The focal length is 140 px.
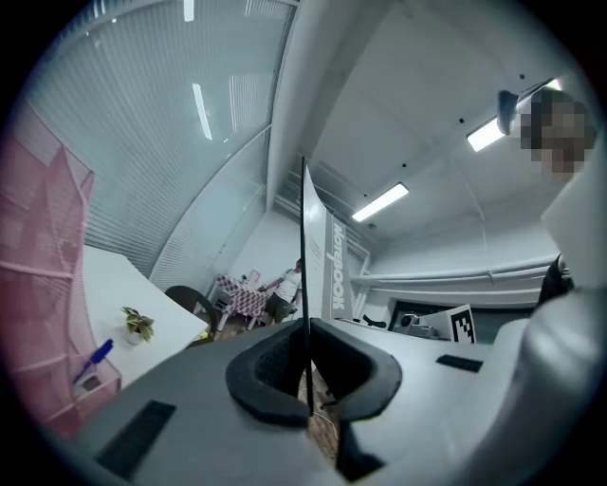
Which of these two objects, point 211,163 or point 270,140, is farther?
point 270,140

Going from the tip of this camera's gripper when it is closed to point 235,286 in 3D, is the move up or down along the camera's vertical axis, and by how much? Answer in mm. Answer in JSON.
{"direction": "down", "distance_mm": 568}

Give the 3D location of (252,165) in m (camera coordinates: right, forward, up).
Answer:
(-0.593, 1.444, 0.887)

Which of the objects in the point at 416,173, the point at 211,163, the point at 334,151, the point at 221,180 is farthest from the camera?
the point at 334,151

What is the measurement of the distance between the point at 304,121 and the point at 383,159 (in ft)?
4.651

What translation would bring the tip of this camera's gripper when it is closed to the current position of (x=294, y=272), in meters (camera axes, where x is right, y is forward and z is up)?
(-0.208, 2.491, -0.479)

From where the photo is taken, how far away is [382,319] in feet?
8.579

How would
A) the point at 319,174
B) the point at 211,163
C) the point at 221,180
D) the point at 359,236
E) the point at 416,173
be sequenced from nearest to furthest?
the point at 211,163 → the point at 221,180 → the point at 416,173 → the point at 319,174 → the point at 359,236

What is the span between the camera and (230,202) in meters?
1.454

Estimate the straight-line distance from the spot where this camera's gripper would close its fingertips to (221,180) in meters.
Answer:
1.351

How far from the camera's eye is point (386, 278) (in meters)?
2.685

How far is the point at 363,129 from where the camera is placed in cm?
165.9

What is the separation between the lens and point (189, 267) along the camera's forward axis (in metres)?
1.198

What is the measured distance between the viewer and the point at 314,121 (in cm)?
189.5

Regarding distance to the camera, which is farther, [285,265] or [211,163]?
[285,265]

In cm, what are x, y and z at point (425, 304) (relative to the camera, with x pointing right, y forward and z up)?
(241.5, 225.7, -121.3)

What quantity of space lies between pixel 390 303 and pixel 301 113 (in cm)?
384.7

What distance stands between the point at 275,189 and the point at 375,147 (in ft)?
6.525

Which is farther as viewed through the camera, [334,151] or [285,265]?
[285,265]

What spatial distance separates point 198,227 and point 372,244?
389.0 cm

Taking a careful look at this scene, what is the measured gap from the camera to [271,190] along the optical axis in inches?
101.77

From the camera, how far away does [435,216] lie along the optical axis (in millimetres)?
2128

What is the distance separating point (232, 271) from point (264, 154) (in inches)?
87.96

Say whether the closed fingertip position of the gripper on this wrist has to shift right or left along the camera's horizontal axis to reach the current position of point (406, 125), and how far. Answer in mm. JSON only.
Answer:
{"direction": "right", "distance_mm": 1306}

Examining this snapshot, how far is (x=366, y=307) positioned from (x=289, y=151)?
379.8cm

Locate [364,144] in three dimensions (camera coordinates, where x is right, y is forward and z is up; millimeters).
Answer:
(919, 1866, 1543)

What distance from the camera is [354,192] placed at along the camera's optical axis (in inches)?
113.13
